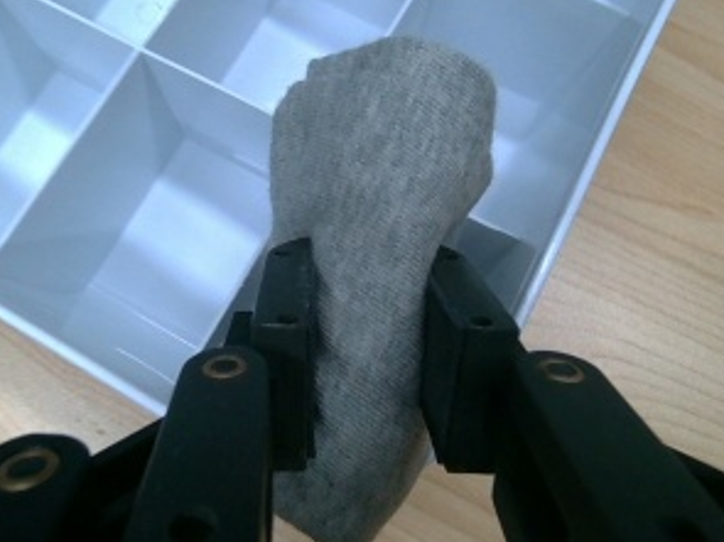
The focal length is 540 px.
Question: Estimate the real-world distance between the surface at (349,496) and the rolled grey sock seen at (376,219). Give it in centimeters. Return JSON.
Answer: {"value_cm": 4.7}

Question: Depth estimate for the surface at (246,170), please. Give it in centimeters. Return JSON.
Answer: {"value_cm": 19.9}

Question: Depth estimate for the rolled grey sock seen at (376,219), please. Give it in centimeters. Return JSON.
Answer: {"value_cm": 8.7}

